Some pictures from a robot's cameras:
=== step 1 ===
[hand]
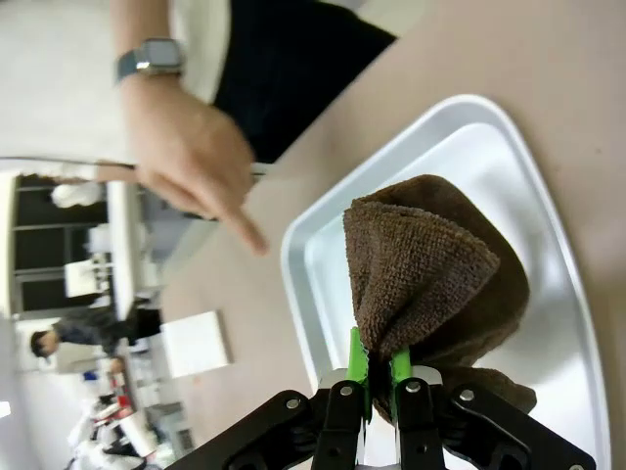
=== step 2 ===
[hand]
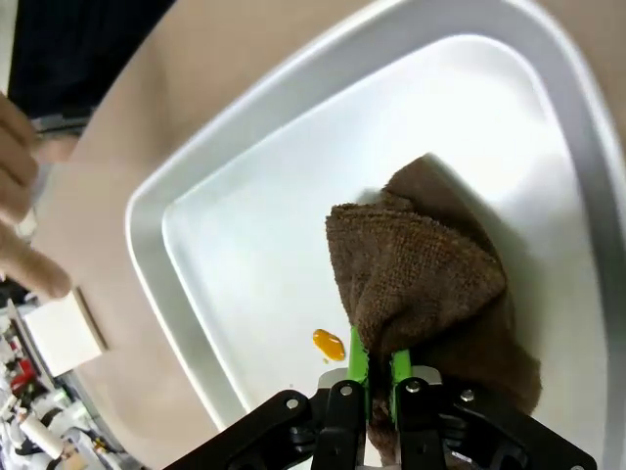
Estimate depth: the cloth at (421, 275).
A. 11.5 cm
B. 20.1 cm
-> A.
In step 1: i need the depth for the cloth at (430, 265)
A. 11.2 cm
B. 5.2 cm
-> A.
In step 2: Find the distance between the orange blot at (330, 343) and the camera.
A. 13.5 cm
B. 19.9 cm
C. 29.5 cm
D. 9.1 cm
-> B.
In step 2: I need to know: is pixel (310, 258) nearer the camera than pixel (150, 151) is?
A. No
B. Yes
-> B.
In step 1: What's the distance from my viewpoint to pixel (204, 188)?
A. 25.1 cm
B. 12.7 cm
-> A.
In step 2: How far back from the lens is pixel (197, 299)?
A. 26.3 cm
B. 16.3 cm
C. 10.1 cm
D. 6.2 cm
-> A.
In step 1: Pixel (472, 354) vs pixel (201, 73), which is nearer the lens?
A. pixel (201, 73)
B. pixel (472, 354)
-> B.
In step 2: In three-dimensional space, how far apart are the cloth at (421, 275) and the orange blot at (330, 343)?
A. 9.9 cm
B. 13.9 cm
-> A.
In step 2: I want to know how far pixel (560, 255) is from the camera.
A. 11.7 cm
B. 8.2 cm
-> A.
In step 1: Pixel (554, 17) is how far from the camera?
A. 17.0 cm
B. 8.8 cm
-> A.
